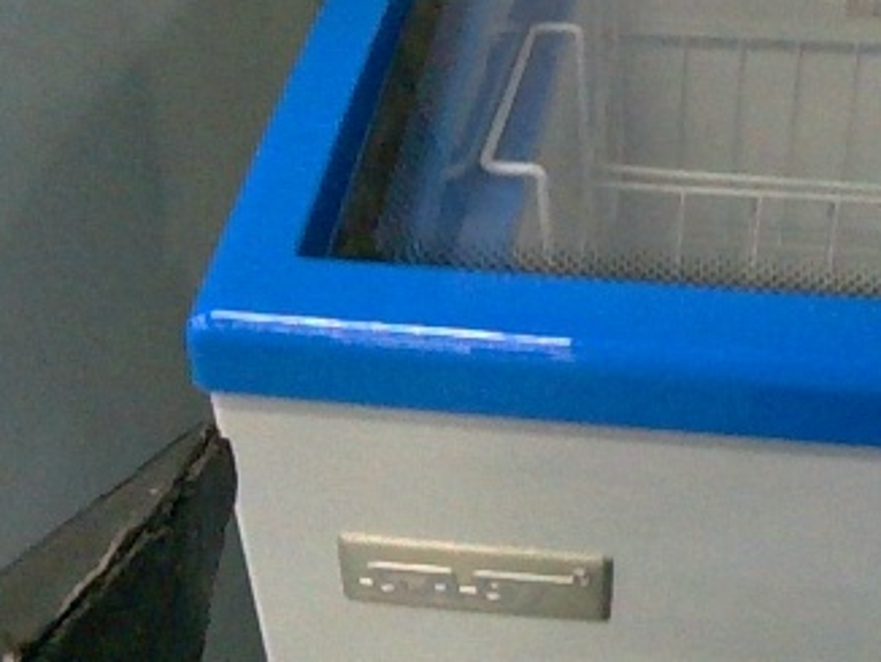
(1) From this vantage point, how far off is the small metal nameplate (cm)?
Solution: 28.1
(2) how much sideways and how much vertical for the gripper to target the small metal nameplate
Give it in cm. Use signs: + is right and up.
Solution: (-3.1, -14.6)
